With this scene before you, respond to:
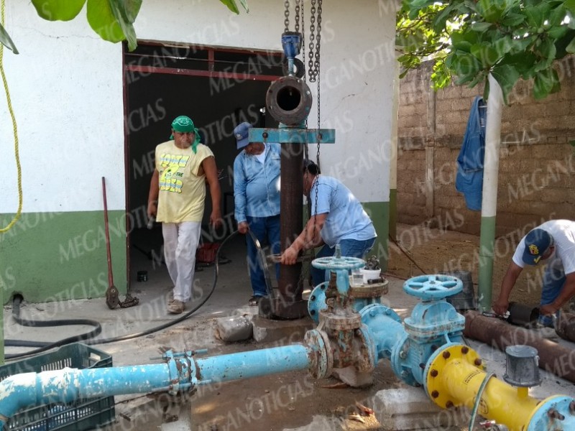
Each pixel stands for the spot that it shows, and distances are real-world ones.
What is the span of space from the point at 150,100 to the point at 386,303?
716 centimetres

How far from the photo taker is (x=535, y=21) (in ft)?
8.89

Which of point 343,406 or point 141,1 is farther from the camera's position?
point 343,406

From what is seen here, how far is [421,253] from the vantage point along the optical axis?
8.61 meters

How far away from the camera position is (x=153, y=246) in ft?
29.4

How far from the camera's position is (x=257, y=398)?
11.8 feet

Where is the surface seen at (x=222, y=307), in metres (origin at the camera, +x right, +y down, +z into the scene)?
(-0.66, 0.93, 5.54)

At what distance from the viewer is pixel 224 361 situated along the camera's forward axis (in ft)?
7.90

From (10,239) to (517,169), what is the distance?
756 cm

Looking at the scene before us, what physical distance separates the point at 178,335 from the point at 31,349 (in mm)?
1153

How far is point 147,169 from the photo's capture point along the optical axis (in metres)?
11.5

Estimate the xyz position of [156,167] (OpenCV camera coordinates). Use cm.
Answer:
(-131, -48, 545)

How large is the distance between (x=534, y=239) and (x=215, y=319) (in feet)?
9.08

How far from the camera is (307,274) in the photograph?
20.5ft

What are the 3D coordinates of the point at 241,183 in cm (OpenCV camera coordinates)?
(-46, -32, 542)

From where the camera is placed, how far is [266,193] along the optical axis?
17.6 feet

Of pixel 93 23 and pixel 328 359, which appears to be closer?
pixel 93 23

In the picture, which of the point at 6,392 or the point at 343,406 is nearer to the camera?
the point at 6,392

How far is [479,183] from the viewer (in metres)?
5.76

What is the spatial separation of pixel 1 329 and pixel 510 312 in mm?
3600

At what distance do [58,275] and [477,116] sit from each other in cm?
461

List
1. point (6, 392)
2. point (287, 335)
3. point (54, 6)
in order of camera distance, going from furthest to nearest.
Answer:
point (287, 335)
point (6, 392)
point (54, 6)

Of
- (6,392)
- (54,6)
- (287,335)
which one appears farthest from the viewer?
(287,335)
